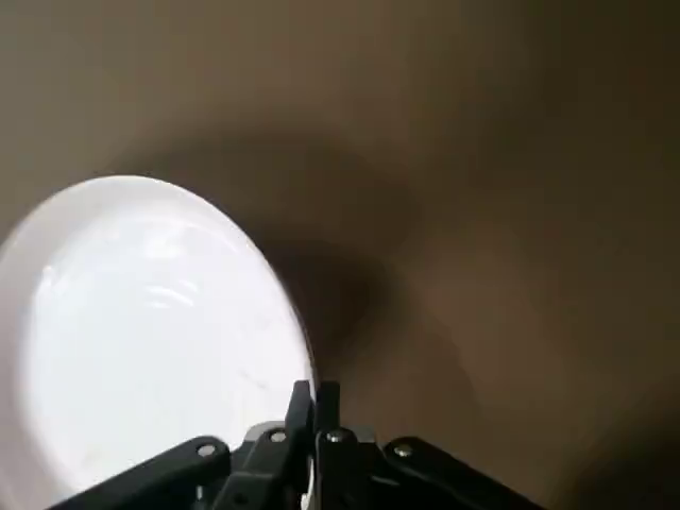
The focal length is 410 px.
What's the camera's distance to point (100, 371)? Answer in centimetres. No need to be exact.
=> 19 cm
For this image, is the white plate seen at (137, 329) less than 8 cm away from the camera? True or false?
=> False
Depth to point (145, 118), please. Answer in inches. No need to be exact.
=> 8 in
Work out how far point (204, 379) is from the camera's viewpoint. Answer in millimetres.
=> 180 mm
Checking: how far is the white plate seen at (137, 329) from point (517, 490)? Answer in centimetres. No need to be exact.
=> 23 cm
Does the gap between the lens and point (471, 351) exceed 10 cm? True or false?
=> True
